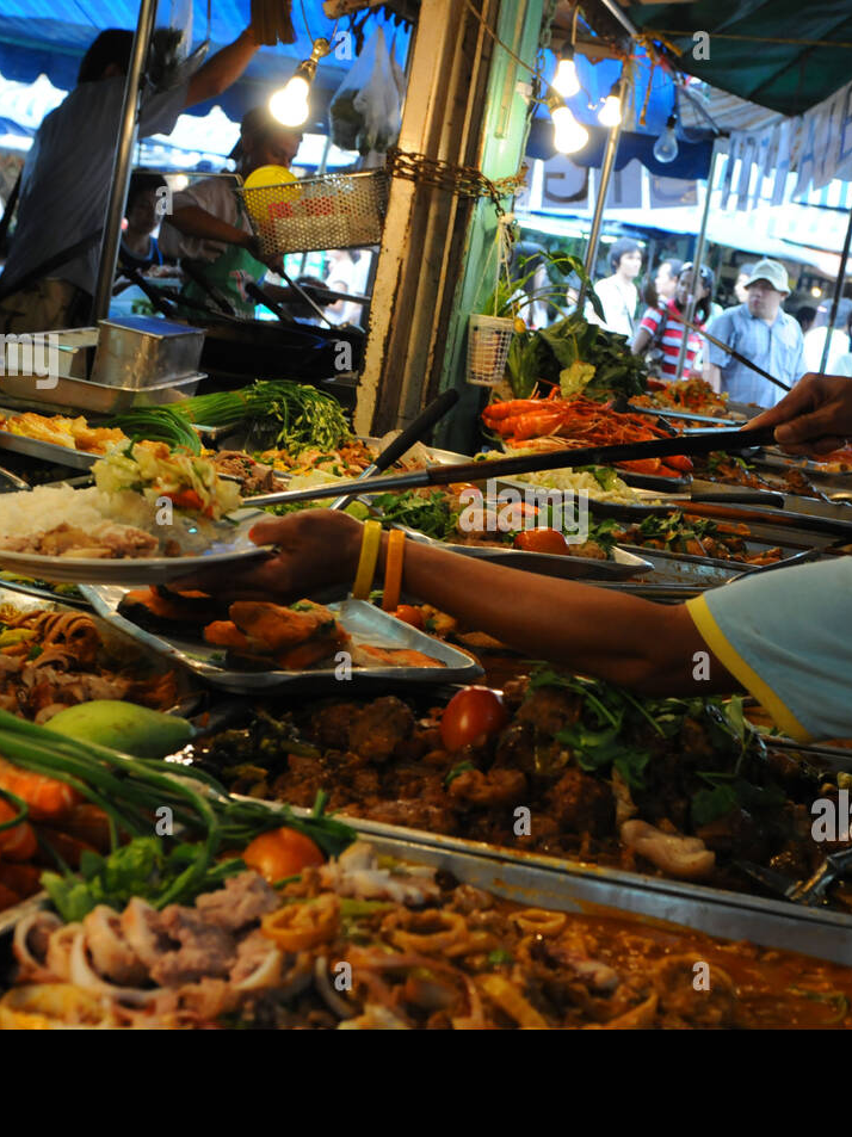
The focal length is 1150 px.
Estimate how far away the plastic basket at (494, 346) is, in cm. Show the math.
Endpoints: (493, 316), (485, 386)
Physical size ~ 37.7 cm
Size in the image = sqrt((493 - 485)**2 + (386 - 316)**2) = 70 px
Distance = focal length * physical size / size in the image = 1150 * 37.7 / 70 = 619.4 cm
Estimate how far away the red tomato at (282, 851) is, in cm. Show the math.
Endpoints: (249, 868), (313, 841)
Physical size ~ 9.6 cm
Size in the image = sqrt((313 - 249)**2 + (868 - 841)**2) = 69 px
Distance = focal length * physical size / size in the image = 1150 * 9.6 / 69 = 160.0 cm
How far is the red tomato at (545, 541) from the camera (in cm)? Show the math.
Endpoints: (514, 539), (568, 544)
Physical size ~ 17.4 cm
Size in the image = sqrt((568 - 514)**2 + (544 - 539)**2) = 54 px
Distance = focal length * physical size / size in the image = 1150 * 17.4 / 54 = 370.6 cm
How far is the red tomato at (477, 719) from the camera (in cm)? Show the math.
Endpoints: (440, 719), (505, 719)
Physical size ~ 12.6 cm
Size in the image = 505 - 440 = 65 px
Distance = focal length * physical size / size in the image = 1150 * 12.6 / 65 = 222.9 cm
